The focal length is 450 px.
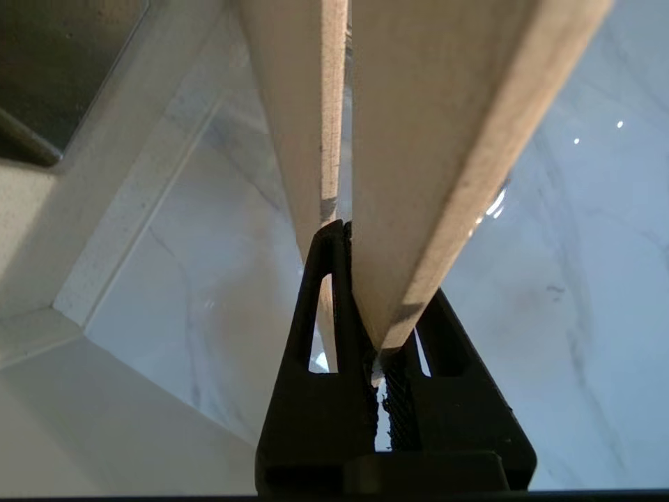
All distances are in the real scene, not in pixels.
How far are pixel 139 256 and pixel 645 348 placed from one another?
57.0cm

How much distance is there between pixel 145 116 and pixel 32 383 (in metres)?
0.281

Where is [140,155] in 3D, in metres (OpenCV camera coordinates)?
(-0.214, -0.106, 0.487)

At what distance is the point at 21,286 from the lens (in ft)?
1.393

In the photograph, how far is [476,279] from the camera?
49.5 cm

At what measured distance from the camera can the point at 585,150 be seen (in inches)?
19.06

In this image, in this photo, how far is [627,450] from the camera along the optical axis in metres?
0.499

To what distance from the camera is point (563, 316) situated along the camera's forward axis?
494mm

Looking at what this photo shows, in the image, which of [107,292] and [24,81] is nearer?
[24,81]

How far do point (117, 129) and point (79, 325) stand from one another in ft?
0.765

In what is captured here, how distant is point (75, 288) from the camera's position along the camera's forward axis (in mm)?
498

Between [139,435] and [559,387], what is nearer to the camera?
[139,435]

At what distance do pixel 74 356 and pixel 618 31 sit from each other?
67.2cm

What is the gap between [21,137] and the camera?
1.285 ft

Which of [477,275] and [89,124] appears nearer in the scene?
[89,124]

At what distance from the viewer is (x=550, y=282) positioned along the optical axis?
19.40 inches

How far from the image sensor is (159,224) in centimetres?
50.6

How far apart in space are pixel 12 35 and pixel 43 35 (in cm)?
2.9

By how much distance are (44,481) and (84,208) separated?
253mm

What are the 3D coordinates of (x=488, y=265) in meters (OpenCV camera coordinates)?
(0.167, 0.016, 0.494)

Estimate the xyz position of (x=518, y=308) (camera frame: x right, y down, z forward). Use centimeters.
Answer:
(20.0, 6.3, 49.5)
